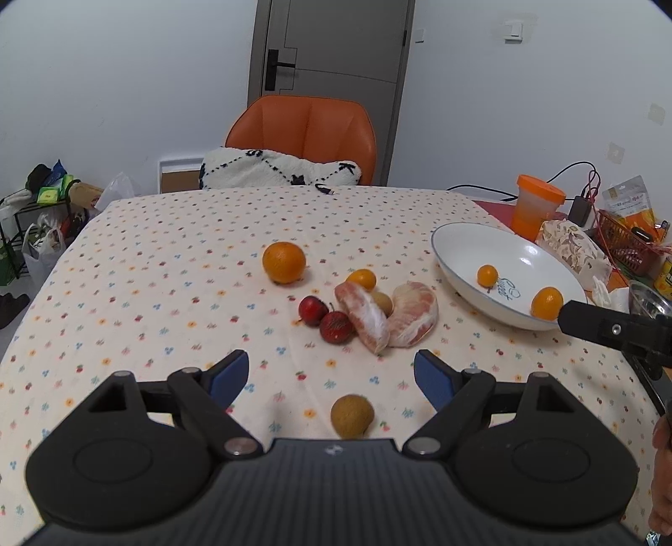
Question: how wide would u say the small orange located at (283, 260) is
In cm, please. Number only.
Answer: 4.1

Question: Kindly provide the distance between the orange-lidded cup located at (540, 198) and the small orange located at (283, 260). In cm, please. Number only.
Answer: 46.2

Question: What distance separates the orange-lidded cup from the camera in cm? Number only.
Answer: 45.2

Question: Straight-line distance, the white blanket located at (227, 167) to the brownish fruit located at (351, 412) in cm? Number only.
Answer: 81.4

